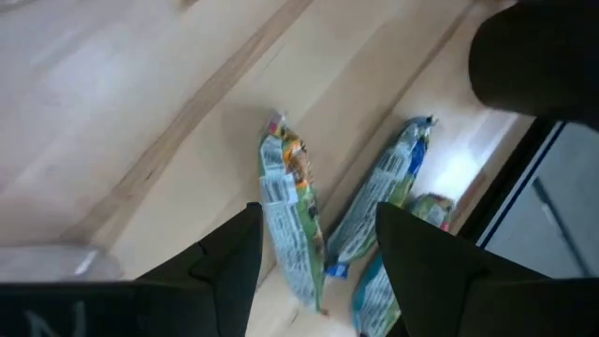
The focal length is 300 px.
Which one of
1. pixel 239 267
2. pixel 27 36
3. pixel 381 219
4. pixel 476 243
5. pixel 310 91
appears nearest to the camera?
pixel 239 267

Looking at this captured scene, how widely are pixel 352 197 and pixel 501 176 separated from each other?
165 mm

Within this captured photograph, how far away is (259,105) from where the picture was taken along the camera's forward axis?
186mm

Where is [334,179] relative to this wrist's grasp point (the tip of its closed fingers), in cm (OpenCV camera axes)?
(1.5, -1.0, 10.7)

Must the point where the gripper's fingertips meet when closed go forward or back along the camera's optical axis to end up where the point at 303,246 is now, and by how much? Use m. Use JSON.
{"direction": "forward", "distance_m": 0.073}

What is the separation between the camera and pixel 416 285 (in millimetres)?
79

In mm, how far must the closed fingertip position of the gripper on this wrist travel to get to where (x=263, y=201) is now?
76

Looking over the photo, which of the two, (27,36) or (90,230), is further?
(90,230)

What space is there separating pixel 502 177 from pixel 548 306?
289 millimetres

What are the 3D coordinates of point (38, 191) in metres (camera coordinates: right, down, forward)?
(-0.127, 0.012, 0.147)

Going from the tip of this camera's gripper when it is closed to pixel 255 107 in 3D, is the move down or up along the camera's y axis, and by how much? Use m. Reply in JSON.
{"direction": "up", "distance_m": 0.055}

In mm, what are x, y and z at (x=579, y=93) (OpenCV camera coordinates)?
(169, -44, 181)

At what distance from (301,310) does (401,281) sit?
154mm

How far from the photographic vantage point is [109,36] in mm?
150

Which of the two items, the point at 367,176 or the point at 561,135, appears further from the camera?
the point at 561,135

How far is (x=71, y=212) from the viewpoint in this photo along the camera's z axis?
0.154m

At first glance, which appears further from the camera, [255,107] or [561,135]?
[561,135]

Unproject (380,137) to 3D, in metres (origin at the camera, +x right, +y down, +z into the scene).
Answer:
(0.061, -0.022, 0.226)

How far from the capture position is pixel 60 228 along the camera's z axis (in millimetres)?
154

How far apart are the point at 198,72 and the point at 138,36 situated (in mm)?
34

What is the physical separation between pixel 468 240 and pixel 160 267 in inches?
10.98

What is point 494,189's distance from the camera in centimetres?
28.3

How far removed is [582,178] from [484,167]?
135 millimetres

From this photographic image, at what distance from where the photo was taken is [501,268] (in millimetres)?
61

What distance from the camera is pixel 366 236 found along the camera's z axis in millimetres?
200

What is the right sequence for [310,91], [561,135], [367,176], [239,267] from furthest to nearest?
[561,135], [367,176], [310,91], [239,267]

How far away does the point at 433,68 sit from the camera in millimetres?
238
